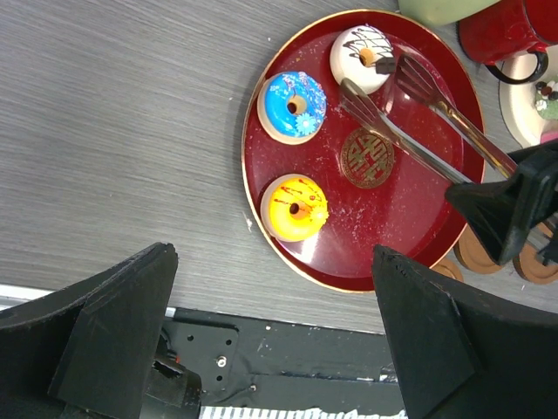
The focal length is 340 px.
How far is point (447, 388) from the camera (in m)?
0.086
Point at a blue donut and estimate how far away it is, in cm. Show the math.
Location: (288, 85)
Edge pixels: (295, 72), (295, 136)
Size in the image = 136 - 72 = 64 px
Actual size ≈ 6.0 cm
Depth = focal length × actual size / size in the image = 340 × 6.0 / 64 = 31.9 cm
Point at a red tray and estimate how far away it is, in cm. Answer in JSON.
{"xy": [404, 214], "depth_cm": 41.2}
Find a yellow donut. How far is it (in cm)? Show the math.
Location: (293, 209)
Edge pixels: (278, 178), (308, 238)
Size in the image = √((308 - 278)² + (238 - 178)²) = 67 px
Actual size ≈ 6.7 cm
Depth = focal length × actual size / size in the image = 340 × 6.7 / 67 = 34.0 cm
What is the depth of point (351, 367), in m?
0.418
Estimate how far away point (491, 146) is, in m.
0.310
